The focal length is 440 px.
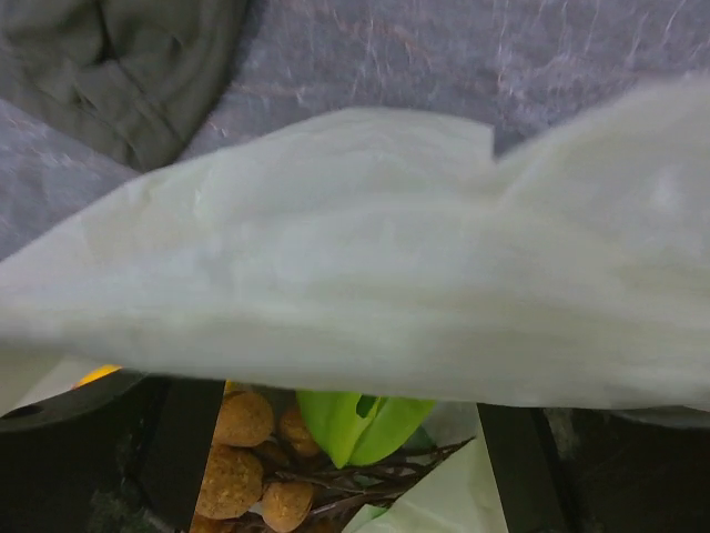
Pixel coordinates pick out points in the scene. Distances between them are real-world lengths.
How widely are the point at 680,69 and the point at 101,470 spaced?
0.216m

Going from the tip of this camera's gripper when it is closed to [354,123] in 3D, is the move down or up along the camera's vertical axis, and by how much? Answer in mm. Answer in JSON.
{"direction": "up", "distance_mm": 81}

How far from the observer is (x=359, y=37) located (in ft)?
0.589

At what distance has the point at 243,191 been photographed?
181mm

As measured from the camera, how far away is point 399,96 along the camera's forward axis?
7.10 inches

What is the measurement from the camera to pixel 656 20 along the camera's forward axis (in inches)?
6.29

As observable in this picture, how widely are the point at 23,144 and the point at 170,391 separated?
19.3 cm

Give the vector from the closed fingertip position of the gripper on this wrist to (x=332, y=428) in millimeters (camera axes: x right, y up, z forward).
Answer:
(-6, -38, 9)

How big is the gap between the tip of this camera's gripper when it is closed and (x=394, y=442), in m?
0.048

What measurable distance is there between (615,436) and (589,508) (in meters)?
0.017

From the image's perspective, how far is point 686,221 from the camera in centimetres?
16.6

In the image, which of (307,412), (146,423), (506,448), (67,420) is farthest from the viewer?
(307,412)

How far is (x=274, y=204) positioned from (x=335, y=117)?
47mm

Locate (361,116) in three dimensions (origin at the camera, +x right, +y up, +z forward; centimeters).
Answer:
(0.3, 6.4, 18.3)

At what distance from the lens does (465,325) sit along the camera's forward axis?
130 millimetres

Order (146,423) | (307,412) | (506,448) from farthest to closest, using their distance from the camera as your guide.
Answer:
(307,412), (506,448), (146,423)

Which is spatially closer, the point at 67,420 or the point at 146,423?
the point at 67,420

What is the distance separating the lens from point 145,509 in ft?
0.287

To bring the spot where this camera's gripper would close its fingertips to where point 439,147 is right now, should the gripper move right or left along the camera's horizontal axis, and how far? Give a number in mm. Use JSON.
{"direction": "right", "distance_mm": 38}

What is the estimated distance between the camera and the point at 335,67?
0.601 feet

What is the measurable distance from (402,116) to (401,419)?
121 mm

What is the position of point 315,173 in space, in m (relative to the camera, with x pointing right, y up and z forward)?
(-0.015, 0.038, 0.178)

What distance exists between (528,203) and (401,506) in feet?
0.432

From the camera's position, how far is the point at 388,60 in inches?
7.04

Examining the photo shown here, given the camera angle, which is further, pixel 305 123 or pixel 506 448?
pixel 305 123

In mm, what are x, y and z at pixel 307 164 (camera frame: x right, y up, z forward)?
(-19, 43, 180)

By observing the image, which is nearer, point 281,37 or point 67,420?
point 67,420
